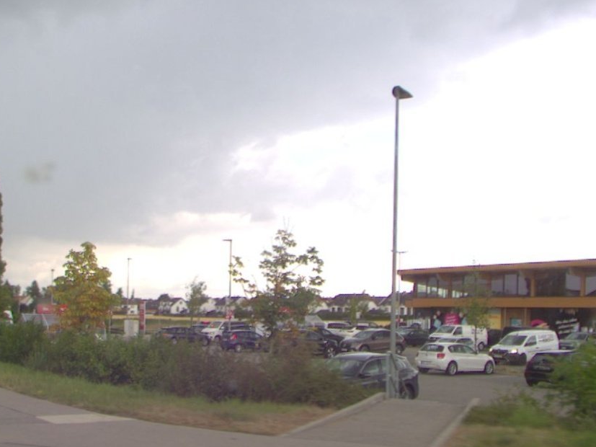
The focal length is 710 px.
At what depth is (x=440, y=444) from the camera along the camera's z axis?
8.31 m

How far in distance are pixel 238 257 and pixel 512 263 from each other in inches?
2756

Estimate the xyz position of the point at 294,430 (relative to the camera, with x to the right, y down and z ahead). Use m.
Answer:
(-0.04, 2.57, 9.02)

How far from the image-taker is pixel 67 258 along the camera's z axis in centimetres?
2735

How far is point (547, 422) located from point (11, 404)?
7.93 meters

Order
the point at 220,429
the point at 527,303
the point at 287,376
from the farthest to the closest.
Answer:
the point at 527,303, the point at 287,376, the point at 220,429

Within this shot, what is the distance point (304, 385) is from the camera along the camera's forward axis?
39.2 ft

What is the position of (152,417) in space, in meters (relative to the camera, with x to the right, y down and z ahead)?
(-2.06, 2.63, 9.65)

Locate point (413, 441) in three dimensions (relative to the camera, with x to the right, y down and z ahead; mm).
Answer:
(1395, 2542, 8593)

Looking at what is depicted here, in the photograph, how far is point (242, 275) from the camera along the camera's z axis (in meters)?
16.8

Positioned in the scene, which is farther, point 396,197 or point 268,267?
point 396,197

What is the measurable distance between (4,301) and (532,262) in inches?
2313

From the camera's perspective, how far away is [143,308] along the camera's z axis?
7601 cm

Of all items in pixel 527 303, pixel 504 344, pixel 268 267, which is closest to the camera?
pixel 268 267

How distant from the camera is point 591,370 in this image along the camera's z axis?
13.0 m

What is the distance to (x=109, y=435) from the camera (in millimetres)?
7977

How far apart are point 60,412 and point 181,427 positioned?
2.22 metres

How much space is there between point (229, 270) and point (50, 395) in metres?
5.94

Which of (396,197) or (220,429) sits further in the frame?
(396,197)

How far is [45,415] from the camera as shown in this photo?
31.6ft

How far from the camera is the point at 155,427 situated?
348 inches

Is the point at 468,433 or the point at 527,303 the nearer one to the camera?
the point at 468,433

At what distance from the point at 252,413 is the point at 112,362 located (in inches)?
348
